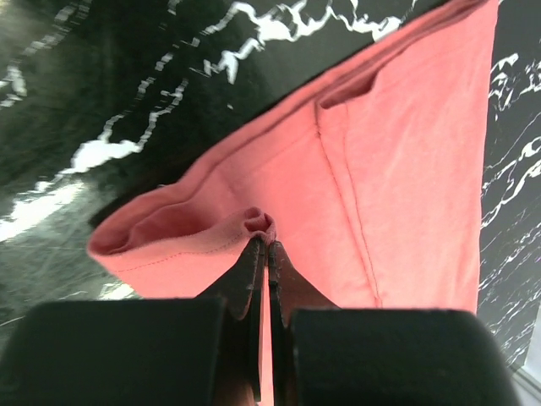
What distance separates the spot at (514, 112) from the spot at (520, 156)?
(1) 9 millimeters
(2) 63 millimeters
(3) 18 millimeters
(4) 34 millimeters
(2)

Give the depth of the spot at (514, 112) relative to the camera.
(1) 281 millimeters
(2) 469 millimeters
(1)

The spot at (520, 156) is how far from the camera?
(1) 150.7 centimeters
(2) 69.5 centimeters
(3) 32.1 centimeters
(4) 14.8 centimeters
(3)

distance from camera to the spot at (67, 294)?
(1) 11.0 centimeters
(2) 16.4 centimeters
(2)

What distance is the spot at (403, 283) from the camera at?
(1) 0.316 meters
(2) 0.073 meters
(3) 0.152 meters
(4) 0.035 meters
(1)

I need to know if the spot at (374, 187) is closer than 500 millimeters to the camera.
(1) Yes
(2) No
(1)

